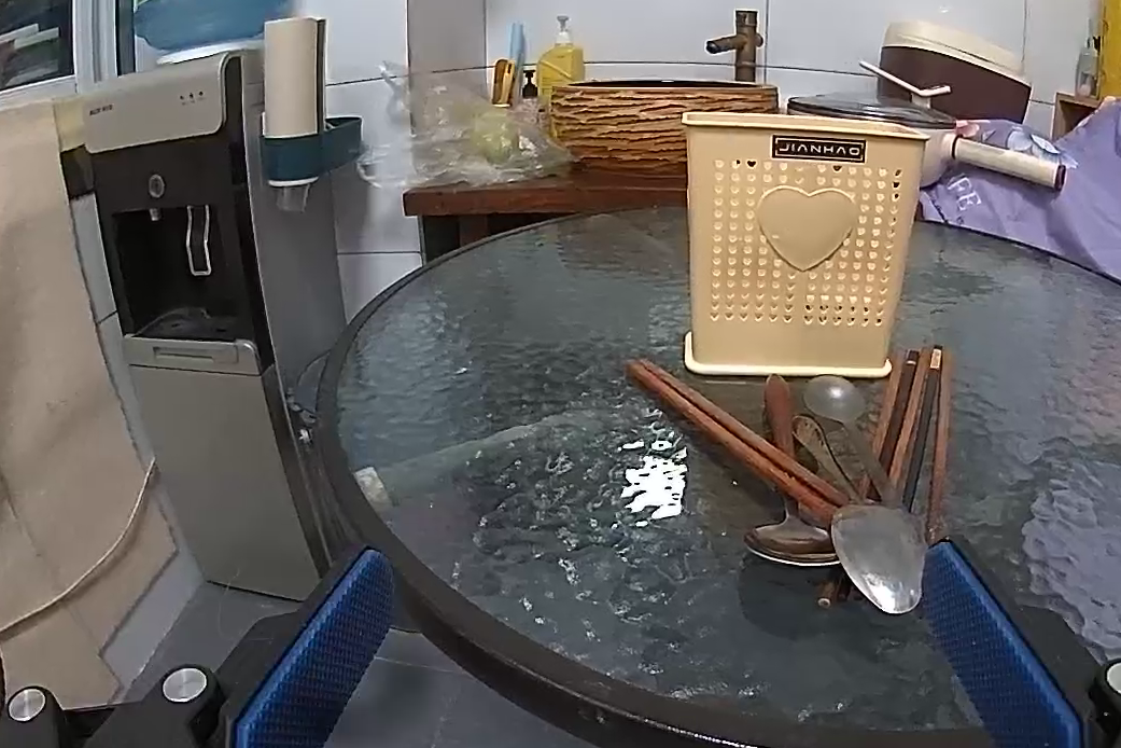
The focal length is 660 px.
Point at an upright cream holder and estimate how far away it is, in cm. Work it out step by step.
Pixel: (800, 261)
Edges: (689, 243), (907, 247)
Size in pixels = sqrt((907 - 689)^2 + (247 - 243)^2) = 218 px
Physical size: about 13.0 cm
Distance = focal length * physical size / size in pixels = 660 * 13.0 / 218 = 39.4 cm
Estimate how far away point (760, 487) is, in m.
0.311
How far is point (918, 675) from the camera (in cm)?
20.5
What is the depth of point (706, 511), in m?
0.297
